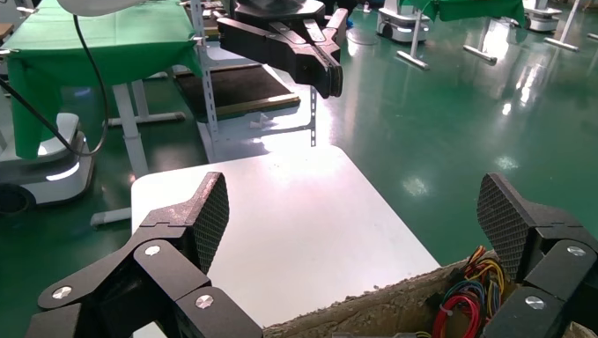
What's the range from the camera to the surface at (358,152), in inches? 91
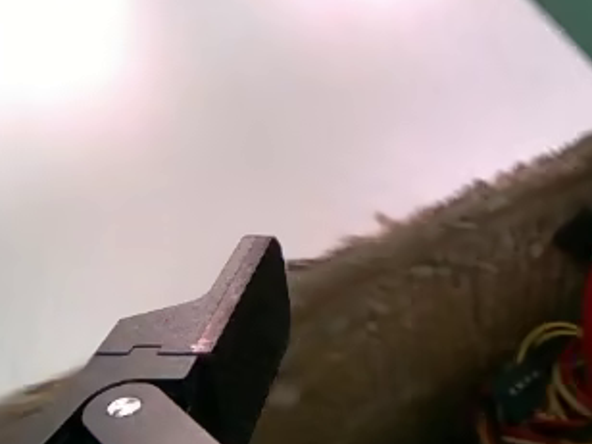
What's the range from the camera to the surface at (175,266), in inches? 25
